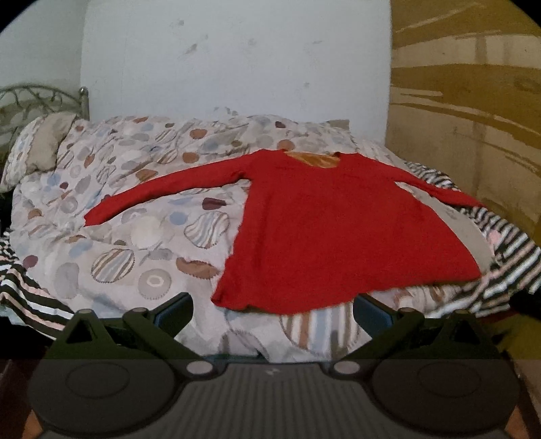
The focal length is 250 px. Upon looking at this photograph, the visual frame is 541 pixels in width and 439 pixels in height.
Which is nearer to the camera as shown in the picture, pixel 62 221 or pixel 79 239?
pixel 79 239

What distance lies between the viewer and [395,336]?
75 mm

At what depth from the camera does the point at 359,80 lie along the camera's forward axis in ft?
4.548

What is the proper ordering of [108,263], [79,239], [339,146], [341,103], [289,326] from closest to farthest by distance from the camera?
1. [289,326]
2. [108,263]
3. [79,239]
4. [339,146]
5. [341,103]

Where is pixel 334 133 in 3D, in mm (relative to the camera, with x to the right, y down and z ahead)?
(237, -387, 888)

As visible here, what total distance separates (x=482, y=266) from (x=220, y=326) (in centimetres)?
41.9

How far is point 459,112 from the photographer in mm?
796

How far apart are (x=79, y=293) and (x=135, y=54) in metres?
1.764

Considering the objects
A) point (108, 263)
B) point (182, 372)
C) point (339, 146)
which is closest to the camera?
point (182, 372)

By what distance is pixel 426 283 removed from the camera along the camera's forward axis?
10.48 inches

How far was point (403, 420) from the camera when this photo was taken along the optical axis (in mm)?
35

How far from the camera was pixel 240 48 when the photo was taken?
1.283 metres

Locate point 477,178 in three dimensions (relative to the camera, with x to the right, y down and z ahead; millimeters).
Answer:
(837, -226, 756)

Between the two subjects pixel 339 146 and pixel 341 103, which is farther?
pixel 341 103

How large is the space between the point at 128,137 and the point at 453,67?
140.3 centimetres

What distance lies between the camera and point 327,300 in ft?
0.819

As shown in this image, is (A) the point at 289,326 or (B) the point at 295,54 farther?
(B) the point at 295,54

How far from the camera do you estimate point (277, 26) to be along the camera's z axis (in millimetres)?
1209

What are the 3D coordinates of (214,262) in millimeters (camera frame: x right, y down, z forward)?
(-79, 39, 334)

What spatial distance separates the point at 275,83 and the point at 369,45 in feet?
2.379

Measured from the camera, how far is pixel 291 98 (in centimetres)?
146.2

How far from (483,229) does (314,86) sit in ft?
4.504

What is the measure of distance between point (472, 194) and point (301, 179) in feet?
2.675
